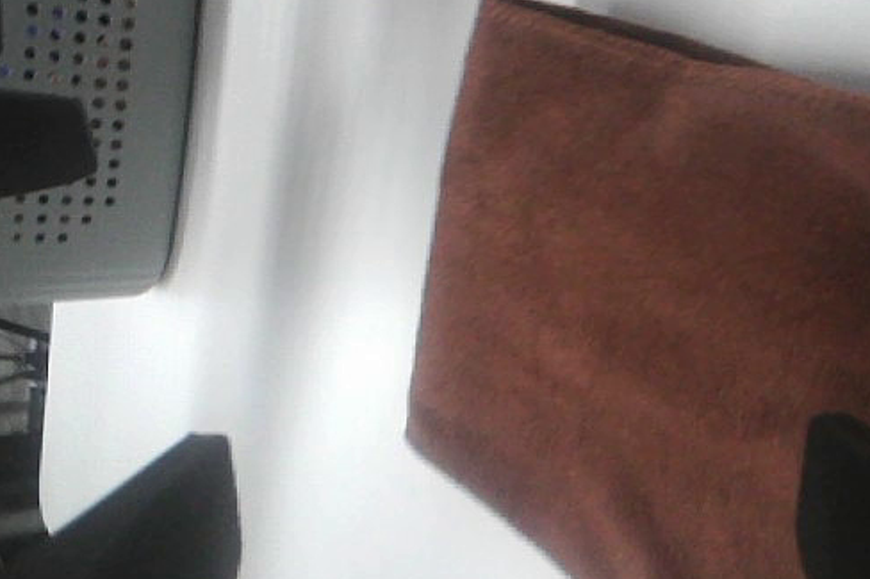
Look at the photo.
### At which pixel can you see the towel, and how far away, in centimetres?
(721, 378), 16 cm

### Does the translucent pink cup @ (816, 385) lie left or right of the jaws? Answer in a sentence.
I don't see any translucent pink cup in this image.

